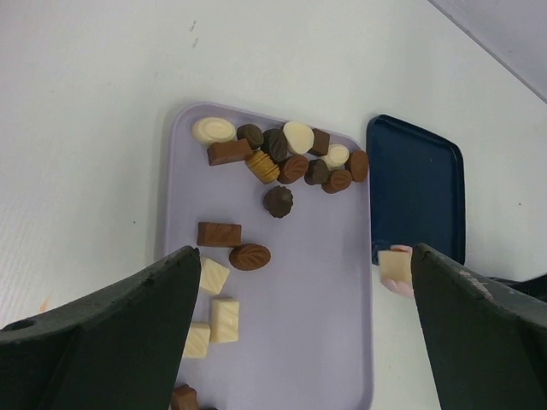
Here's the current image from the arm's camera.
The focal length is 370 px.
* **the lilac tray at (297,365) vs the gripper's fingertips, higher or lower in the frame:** lower
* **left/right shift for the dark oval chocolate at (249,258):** 5.0 cm to the left
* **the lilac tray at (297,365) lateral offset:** 1.0 cm to the left
